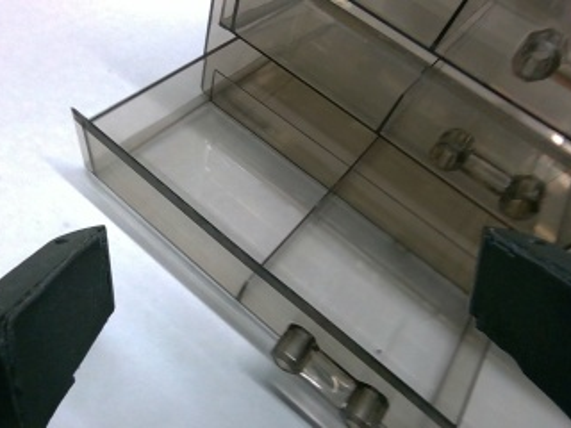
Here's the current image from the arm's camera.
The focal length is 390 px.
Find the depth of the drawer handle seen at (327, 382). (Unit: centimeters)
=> It's roughly 11.1 centimeters from the lens.
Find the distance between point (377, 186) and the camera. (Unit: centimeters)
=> I'd say 15.7 centimeters.
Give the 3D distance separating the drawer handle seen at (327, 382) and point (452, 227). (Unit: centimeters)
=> They're about 7.5 centimeters apart.
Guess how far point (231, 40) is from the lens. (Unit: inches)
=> 6.1 inches from the camera.
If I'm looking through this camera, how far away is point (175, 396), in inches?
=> I'd say 4.4 inches.
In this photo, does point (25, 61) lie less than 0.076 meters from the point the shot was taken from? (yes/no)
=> No.
